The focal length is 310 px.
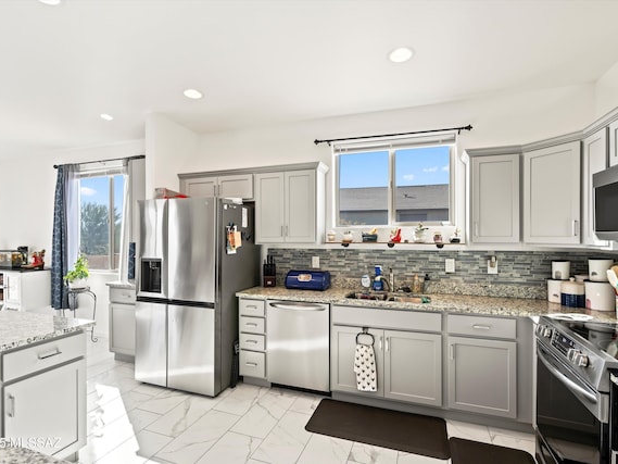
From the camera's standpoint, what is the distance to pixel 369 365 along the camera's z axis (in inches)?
102

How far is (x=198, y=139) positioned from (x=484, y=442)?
416 centimetres

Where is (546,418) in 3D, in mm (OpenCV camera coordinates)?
(1383, 1084, 1805)

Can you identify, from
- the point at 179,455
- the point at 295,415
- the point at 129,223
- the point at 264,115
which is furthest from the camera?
the point at 129,223

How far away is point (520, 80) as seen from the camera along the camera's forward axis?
2.56 meters

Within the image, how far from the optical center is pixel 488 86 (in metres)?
2.66

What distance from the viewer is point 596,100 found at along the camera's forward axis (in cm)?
255

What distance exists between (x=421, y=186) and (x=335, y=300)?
1.49m

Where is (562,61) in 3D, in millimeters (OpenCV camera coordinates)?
(1844, -1242, 2260)

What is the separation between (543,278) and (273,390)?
8.58 ft

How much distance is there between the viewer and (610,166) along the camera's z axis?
6.27ft

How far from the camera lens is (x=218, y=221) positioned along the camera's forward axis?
2.87 meters

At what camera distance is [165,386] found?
9.85 ft

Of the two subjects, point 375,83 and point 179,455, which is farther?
point 375,83

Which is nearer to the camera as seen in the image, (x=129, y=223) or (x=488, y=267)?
(x=488, y=267)

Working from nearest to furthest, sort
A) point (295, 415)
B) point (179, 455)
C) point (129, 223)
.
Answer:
point (179, 455) → point (295, 415) → point (129, 223)

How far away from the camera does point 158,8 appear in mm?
1791

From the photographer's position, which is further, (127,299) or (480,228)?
(127,299)

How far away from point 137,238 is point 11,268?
320cm

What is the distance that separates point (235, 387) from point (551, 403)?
8.17 feet

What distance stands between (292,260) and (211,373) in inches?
53.9

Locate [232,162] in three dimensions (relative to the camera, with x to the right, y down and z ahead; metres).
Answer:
(-0.92, -0.85, 3.85)

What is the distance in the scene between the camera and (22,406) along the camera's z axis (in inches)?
64.2
